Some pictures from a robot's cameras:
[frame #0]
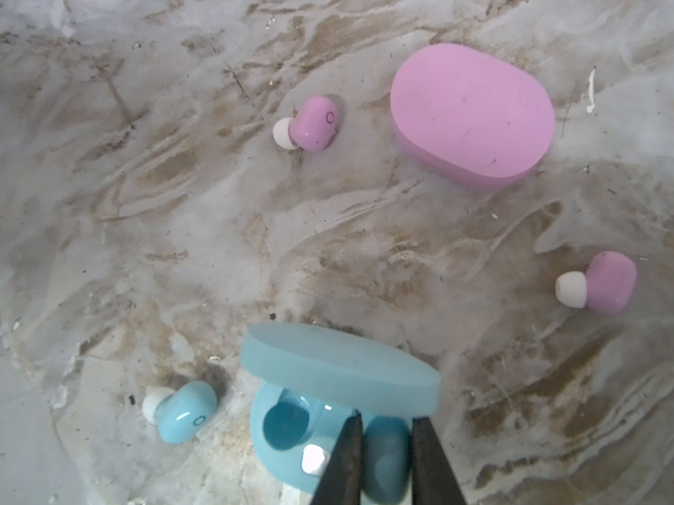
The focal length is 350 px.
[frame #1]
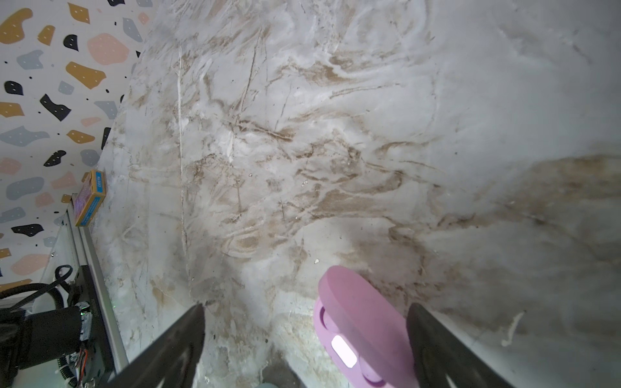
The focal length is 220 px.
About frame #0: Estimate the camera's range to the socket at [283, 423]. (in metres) 0.118 m or so.
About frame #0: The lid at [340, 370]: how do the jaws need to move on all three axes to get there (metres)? Roughly 0.010 m to the left, 0.022 m up and 0.001 m forward.
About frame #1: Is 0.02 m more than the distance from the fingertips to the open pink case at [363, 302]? No.
